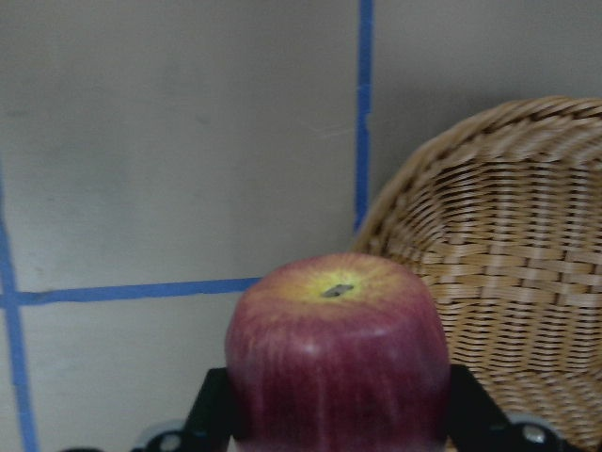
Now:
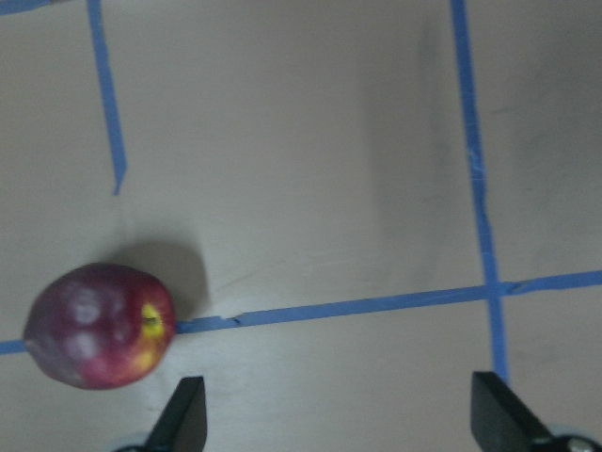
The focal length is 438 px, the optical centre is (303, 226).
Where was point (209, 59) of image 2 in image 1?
out of view
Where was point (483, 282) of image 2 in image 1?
[1, 292]
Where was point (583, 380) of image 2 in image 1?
[108, 391]
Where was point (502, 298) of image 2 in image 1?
[22, 309]
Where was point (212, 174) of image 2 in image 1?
out of view
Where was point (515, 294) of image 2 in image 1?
[36, 304]
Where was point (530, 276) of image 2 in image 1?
[51, 288]
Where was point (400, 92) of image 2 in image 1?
out of view
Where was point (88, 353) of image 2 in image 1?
out of view
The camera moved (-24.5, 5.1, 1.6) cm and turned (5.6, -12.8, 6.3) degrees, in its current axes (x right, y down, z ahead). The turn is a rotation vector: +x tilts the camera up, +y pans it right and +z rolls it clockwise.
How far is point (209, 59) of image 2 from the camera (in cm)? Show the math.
In image 1: out of view, so can't triangulate
Estimated depth ≈ 29.4 cm
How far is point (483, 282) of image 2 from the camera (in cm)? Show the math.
In image 1: (1, 292)
Lens distortion: small
Corrected for the turn = (1, 292) rotated by (-5.6, 12.8, -6.3) degrees = (133, 351)
Parallax in x = 133 - 483 = -350 px
Pixels from centre = 133 - 303 = -170 px
Depth = (focal length × move right - pixels from centre × move ahead) / parallax = (438 × (-24.5) - (-170) × 1.6) / (-350) = (-10731 - (-272)) / (-350) = -10459 / (-350) = 29.9 cm
